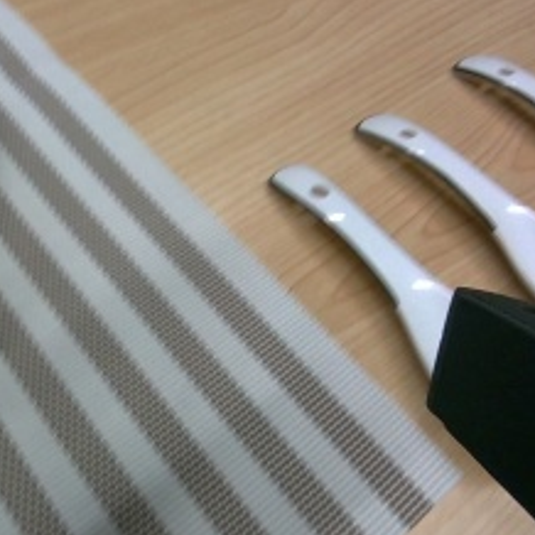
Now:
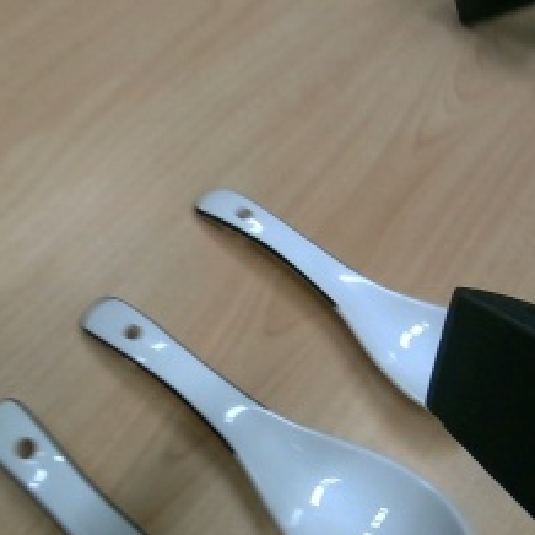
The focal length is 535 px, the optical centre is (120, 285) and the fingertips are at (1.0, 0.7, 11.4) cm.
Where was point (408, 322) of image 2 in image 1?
out of view
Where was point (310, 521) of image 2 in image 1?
out of view
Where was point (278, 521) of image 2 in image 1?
[526, 281]
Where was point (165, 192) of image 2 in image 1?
[427, 53]
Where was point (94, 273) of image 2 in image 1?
[364, 98]
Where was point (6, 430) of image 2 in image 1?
[302, 180]
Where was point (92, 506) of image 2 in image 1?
[381, 240]
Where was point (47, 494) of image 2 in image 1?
[345, 224]
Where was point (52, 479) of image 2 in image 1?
[346, 214]
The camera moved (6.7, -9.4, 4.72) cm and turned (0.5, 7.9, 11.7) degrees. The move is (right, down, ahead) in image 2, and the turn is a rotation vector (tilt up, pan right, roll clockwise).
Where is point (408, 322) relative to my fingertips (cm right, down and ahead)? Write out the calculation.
Same point in image 1: out of view, so can't triangulate
Estimated depth ≈ 18.7 cm
Right of the camera = (x - centre x) · depth / focal length = (408 - 120) · 18.7 / 535 = 10.1 cm
Down from the camera = (y - centre y) · depth / focal length = (322 - 285) · 18.7 / 535 = 1.3 cm
From the fingertips = (right, down, depth) - fingertips = (10.1, 1.3, 18.7) - (1.0, 0.7, 11.4) = (9.1, 0.6, 7.3) cm
Between the fingers? no
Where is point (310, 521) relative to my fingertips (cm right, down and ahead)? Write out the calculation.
Same point in image 1: out of view, so can't triangulate
Estimated depth ≈ 15.4 cm
Right of the camera = (x - centre x) · depth / focal length = (310 - 120) · 15.4 / 535 = 5.5 cm
Down from the camera = (y - centre y) · depth / focal length = (521 - 285) · 15.4 / 535 = 6.8 cm
From the fingertips = (right, down, depth) - fingertips = (5.5, 6.8, 15.4) - (1.0, 0.7, 11.4) = (4.5, 6.1, 4.0) cm
Between the fingers? no
